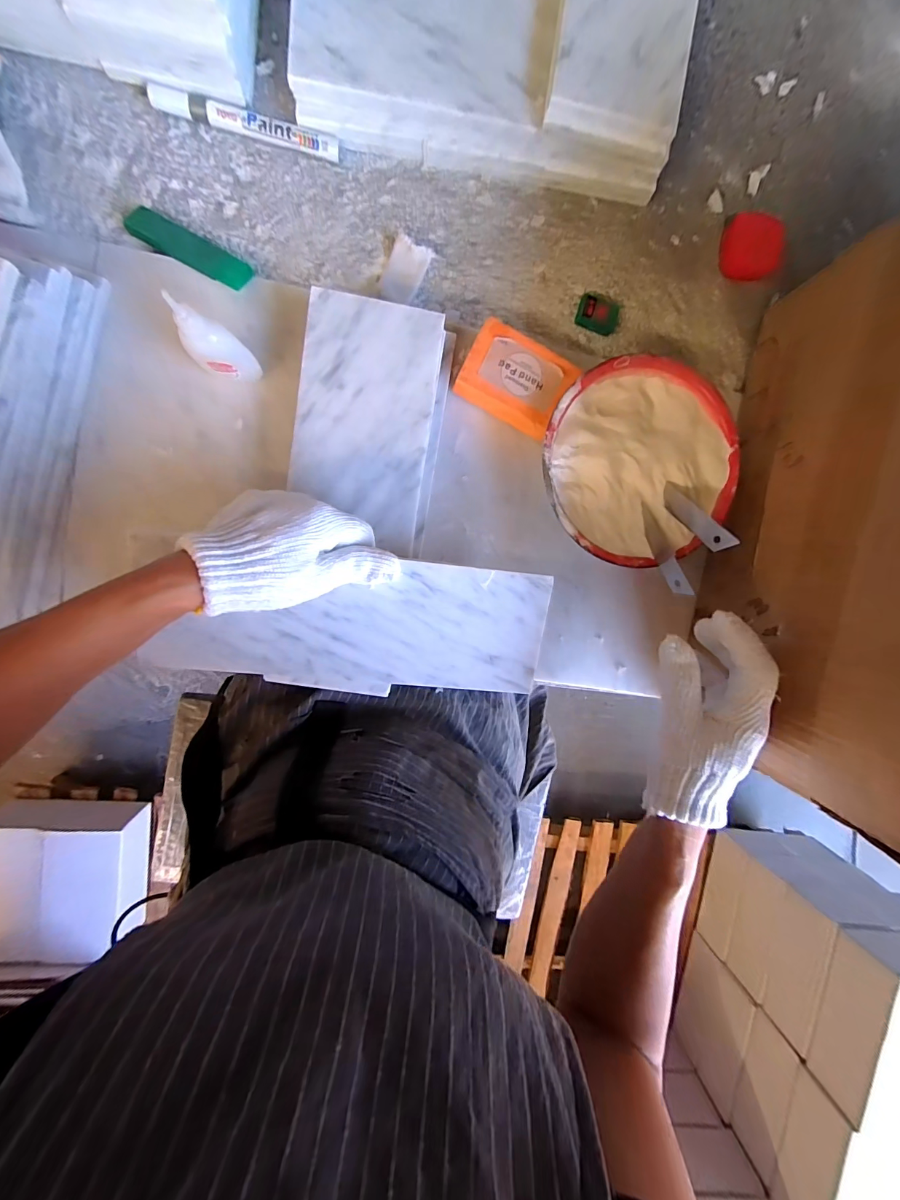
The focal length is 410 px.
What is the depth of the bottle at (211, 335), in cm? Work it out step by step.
Edges: (161, 292), (262, 373)
Actual span across the view ≈ 9.5 cm
Apparent span = √((262 − 161)² + (373 − 292)²) = 129 px
Distance from the camera = focal length × actual span / apparent span = 410 × 9.5 / 129 = 30.2 cm
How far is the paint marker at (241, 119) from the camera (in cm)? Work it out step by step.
Edges: (145, 94), (339, 151)
Actual span across the view ≈ 16.5 cm
Apparent span = √((339 − 145)² + (151 − 94)²) = 202 px
Distance from the camera = focal length × actual span / apparent span = 410 × 16.5 / 202 = 33.5 cm
